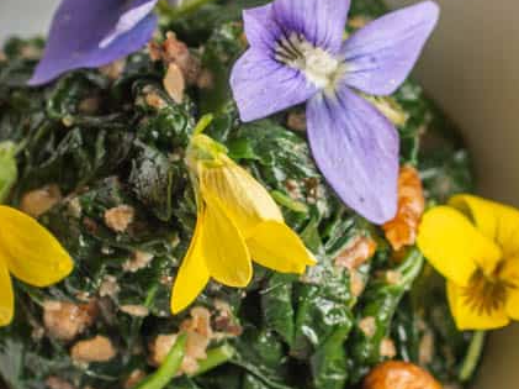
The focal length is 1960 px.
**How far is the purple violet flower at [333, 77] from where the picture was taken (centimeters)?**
23

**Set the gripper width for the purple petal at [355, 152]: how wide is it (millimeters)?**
10

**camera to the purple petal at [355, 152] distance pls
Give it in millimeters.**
229

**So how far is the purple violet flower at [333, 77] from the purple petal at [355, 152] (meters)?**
0.01

